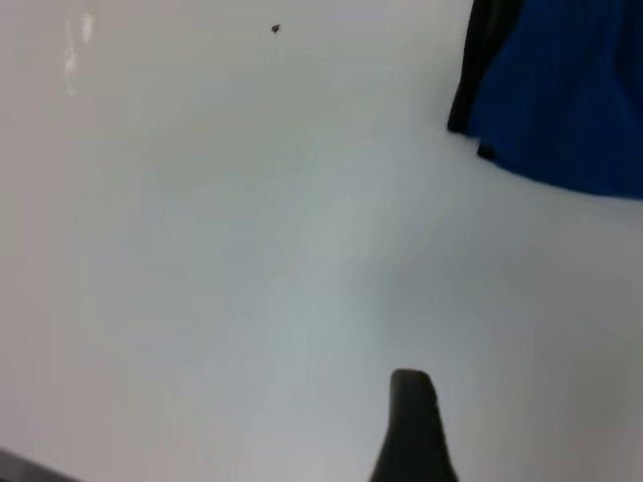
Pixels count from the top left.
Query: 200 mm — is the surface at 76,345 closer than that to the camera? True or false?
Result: False.
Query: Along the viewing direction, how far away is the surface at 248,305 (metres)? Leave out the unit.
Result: 0.319
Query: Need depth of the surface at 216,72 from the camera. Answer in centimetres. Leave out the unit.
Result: 32.1
